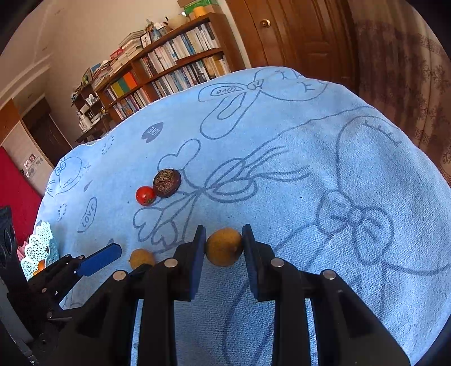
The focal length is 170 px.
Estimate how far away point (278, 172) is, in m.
0.176
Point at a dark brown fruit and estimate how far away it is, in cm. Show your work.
Position in the image: (168, 179)
Opposite edges: (166, 197), (167, 168)
Apparent span = √((167 - 166)² + (197 - 168)²) = 29 px
Actual span ≈ 3.6 cm
Distance from the camera = focal length · actual span / apparent span = 170 · 3.6 / 29 = 21.1 cm
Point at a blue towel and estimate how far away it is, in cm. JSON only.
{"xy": [276, 150], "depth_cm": 19.5}
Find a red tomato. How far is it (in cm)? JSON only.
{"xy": [146, 196], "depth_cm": 20.2}
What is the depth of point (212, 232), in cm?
15.7
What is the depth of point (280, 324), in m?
0.042
